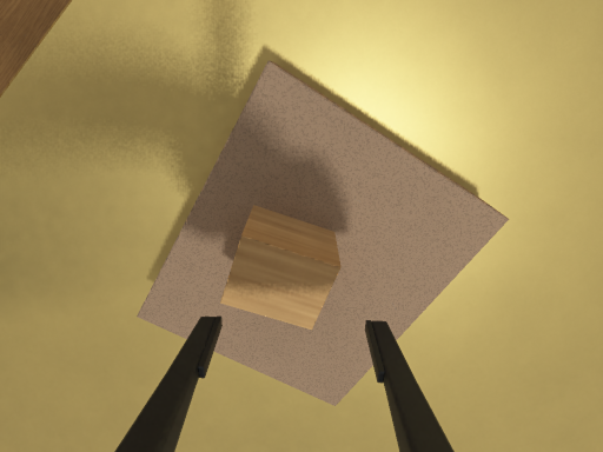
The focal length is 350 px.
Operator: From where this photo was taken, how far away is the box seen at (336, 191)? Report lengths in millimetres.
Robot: about 199 millimetres
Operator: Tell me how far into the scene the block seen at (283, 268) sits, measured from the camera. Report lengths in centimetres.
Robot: about 17.1 centimetres
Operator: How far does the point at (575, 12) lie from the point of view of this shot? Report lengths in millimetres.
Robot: about 196 millimetres
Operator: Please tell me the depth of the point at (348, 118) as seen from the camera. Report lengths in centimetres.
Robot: about 18.3 centimetres
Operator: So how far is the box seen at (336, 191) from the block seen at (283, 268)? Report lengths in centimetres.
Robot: about 5.7 centimetres
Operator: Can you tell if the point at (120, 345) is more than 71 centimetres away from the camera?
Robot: no
